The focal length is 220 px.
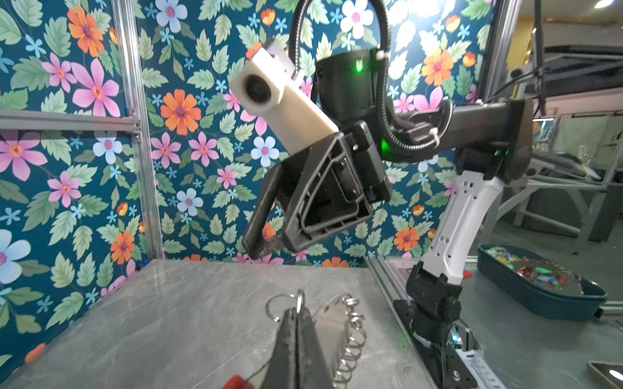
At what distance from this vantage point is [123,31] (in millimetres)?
584

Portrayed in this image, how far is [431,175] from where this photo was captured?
0.700 m

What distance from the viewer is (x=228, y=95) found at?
2.109 ft

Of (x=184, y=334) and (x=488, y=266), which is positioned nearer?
(x=184, y=334)

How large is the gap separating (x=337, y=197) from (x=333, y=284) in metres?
0.519

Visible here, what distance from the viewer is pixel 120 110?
603 millimetres

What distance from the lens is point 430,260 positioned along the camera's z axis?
1.371 ft

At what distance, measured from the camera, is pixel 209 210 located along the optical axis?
731 millimetres

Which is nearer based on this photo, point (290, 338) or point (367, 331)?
point (290, 338)

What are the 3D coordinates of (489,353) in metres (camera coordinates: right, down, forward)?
(0.386, 0.295, 0.439)

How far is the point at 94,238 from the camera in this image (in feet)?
1.765

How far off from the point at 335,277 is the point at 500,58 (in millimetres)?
735

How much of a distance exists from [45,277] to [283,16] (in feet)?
2.570

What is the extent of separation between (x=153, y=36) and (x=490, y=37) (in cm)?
93.6

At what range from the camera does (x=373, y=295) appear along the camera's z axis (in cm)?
59.2

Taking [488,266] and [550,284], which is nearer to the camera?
[550,284]

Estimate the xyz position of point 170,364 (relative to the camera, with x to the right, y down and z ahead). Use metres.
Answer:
(-0.232, 0.284, 0.395)
